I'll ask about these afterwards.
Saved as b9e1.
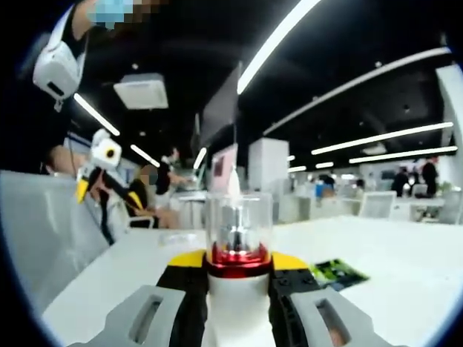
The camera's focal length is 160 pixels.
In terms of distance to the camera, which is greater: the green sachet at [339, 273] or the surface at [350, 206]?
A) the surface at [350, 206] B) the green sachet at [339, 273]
A
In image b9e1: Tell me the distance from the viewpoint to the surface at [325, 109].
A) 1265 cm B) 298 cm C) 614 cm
B
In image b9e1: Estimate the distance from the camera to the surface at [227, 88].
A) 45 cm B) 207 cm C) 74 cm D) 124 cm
C
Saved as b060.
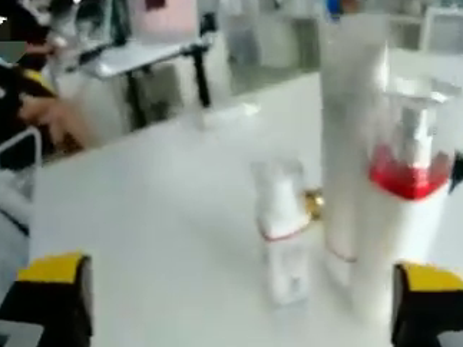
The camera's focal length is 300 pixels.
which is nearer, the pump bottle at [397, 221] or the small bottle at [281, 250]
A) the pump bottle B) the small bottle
A
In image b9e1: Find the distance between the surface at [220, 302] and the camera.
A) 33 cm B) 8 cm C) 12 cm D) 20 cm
B
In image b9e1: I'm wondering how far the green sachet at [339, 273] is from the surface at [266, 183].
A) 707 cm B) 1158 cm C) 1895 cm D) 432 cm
D
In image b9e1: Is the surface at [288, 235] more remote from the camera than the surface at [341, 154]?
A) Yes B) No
B
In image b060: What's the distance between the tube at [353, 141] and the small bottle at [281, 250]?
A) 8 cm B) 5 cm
A
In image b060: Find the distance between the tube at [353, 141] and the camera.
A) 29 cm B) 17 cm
B
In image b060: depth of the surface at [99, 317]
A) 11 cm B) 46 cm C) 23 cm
C
